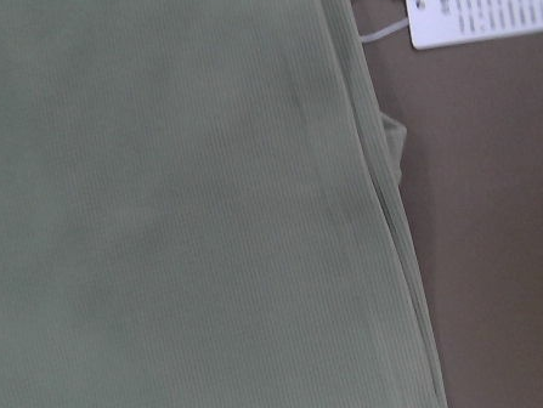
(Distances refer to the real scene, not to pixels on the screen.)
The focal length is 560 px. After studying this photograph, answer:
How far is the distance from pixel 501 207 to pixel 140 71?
0.586 feet

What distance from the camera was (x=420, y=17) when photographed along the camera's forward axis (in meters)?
0.261

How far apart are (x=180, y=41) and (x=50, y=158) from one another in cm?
8.2

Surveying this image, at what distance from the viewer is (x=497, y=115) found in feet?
0.841

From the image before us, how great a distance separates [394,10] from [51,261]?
0.199 m

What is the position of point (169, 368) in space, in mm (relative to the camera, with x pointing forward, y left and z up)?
(259, 47, -76)

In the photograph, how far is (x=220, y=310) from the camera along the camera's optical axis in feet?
0.846

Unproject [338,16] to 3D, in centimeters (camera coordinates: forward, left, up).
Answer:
(25.7, -3.1, 8.6)

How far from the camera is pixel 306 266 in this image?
25.6 centimetres

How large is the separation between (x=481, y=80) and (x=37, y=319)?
0.771 ft

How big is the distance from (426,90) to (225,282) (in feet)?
0.422

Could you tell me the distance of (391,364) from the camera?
0.253 metres

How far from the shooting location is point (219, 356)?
0.843ft

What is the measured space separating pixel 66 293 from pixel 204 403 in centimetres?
8.3

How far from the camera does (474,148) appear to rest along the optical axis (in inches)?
10.09

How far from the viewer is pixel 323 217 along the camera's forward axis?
0.836ft

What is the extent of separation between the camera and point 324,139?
255mm

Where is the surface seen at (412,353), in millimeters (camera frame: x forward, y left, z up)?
(253, -64, -68)
